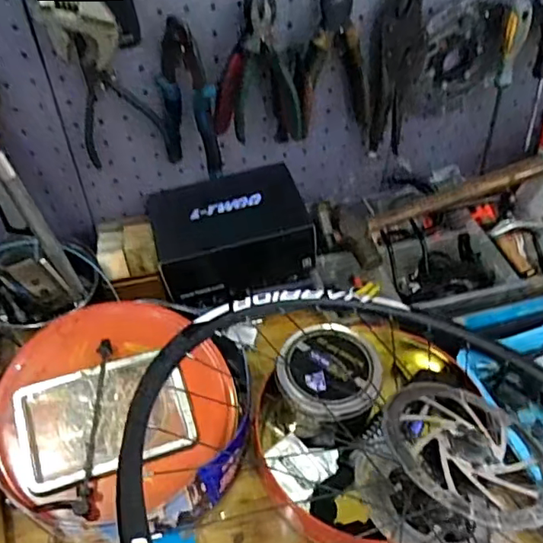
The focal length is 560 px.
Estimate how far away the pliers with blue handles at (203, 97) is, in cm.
67.2
